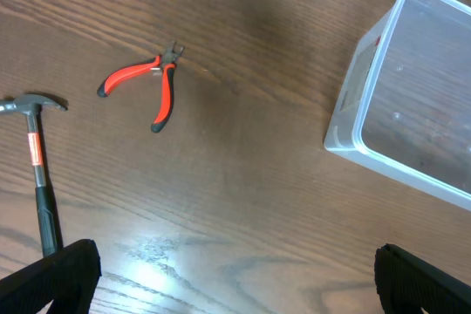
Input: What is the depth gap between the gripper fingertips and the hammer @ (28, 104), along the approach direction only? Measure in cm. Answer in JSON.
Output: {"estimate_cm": 23.0}
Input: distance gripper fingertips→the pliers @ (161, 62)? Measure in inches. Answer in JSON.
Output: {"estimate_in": 11.7}
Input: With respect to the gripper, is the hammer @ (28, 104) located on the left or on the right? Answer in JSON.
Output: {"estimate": "left"}
